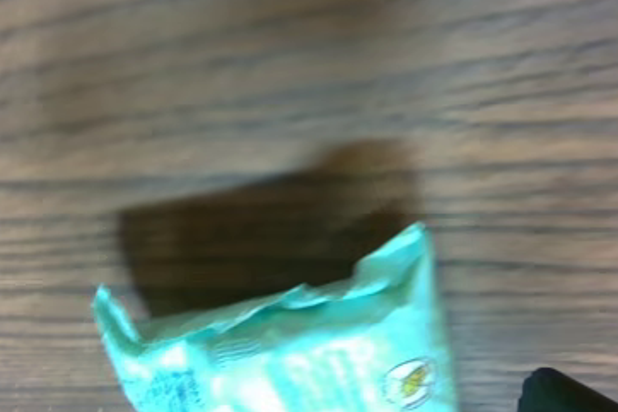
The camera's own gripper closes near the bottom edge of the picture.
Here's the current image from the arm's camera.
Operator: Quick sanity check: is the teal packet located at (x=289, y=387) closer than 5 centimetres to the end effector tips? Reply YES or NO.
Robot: YES
